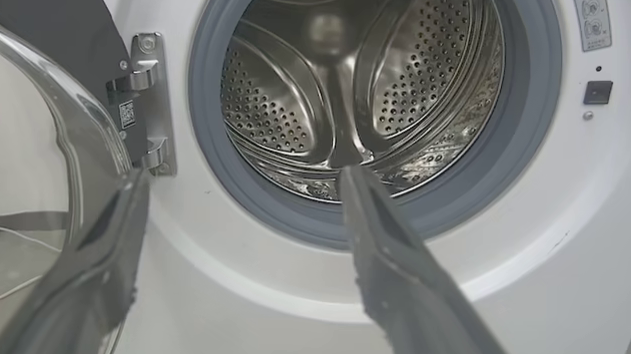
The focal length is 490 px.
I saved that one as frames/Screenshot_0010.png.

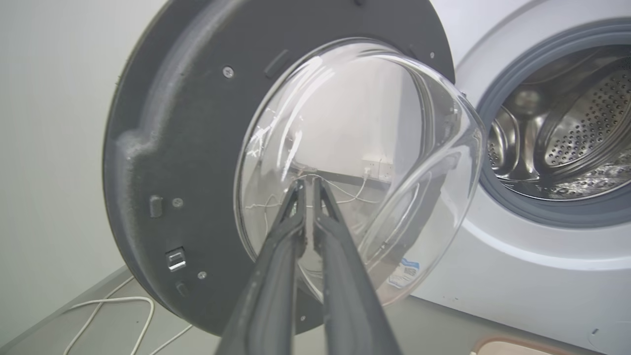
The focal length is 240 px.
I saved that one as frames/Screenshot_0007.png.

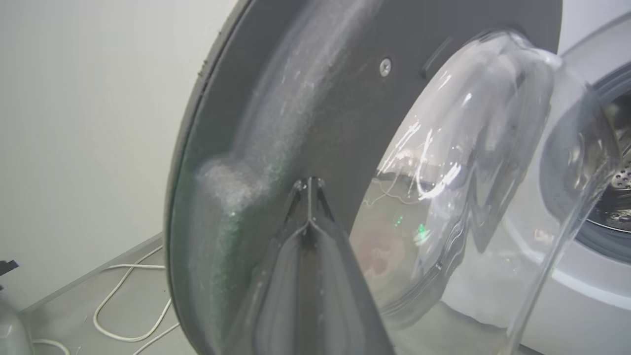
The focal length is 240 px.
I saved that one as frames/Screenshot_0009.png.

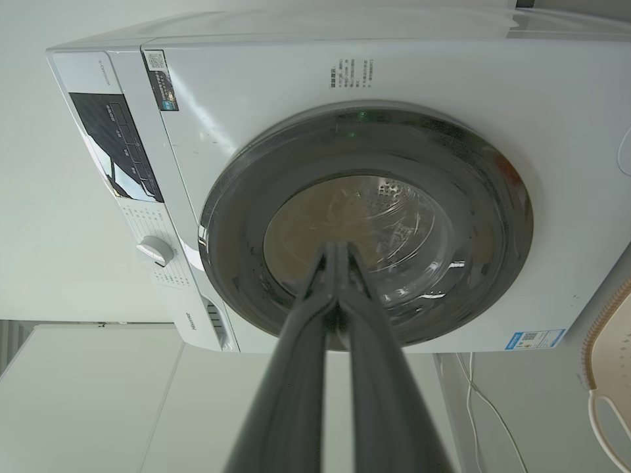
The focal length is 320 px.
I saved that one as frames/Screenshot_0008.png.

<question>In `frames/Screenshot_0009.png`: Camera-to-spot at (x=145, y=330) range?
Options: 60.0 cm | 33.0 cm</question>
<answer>60.0 cm</answer>
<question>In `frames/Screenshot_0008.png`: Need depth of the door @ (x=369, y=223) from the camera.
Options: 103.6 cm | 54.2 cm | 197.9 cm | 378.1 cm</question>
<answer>54.2 cm</answer>
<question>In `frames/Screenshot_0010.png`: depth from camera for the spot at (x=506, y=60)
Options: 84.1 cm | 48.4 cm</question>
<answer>48.4 cm</answer>
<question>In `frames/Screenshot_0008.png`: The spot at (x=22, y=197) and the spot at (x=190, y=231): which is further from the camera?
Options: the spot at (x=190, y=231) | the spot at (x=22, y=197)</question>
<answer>the spot at (x=22, y=197)</answer>
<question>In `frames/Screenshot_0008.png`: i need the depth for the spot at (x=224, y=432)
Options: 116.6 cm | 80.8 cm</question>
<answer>116.6 cm</answer>
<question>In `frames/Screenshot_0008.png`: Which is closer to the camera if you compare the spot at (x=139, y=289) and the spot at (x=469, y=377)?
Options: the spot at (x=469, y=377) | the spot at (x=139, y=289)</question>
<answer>the spot at (x=469, y=377)</answer>
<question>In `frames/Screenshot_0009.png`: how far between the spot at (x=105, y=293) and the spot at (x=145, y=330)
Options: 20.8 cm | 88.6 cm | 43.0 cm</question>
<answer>20.8 cm</answer>
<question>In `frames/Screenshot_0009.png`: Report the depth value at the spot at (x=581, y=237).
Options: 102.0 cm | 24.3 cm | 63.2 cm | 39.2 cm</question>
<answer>39.2 cm</answer>
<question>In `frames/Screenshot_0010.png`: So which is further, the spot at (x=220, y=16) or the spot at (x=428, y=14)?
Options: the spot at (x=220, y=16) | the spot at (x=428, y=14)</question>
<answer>the spot at (x=428, y=14)</answer>
